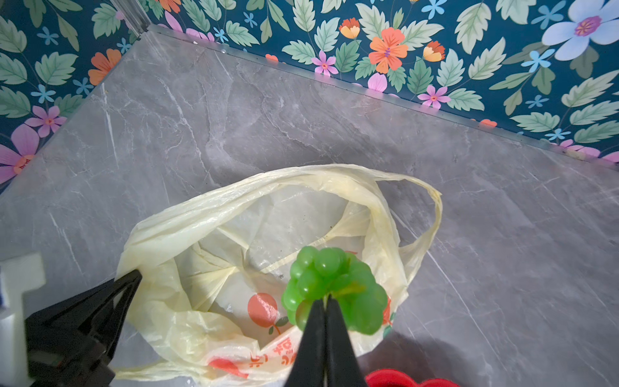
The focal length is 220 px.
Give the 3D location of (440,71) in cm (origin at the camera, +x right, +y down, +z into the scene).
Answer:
(21.8, -20.2, 40.6)

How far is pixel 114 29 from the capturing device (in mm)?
508

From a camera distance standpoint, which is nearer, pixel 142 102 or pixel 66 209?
pixel 66 209

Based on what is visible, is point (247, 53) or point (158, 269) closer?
point (158, 269)

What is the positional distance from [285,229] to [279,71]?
12.87 inches

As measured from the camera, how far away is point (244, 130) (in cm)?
42.6

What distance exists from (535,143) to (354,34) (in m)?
0.419

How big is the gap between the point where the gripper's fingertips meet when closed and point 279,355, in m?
0.225

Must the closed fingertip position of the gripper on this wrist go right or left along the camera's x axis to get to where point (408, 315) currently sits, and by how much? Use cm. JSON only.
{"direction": "right", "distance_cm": 13.0}

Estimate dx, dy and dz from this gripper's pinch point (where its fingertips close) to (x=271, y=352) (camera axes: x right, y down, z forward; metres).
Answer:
(-0.061, 0.137, 0.169)

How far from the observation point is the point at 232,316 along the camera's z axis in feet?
1.038

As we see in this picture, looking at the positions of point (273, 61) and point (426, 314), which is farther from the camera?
point (273, 61)

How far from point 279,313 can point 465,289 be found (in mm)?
288

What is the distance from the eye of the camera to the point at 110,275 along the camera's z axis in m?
0.331

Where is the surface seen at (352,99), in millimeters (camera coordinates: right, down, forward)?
(62, -173, 456)

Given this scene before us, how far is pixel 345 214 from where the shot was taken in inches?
14.73

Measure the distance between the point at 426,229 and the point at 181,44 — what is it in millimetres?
638

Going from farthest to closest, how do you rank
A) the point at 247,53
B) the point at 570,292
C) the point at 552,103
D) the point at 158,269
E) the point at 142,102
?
the point at 247,53
the point at 142,102
the point at 552,103
the point at 570,292
the point at 158,269

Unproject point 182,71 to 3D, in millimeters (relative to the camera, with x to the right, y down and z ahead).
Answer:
(-305, -236, 471)

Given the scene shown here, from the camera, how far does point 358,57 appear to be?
1.428 feet

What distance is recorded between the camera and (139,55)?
0.480 meters

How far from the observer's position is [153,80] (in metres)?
0.460

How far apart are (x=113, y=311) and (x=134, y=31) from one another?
0.628m

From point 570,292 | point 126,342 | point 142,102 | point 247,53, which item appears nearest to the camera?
point 126,342

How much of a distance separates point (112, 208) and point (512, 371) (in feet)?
2.162

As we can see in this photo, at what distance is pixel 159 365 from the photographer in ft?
0.914

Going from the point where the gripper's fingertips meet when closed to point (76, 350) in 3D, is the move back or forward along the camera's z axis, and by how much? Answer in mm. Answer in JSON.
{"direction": "forward", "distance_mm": 86}
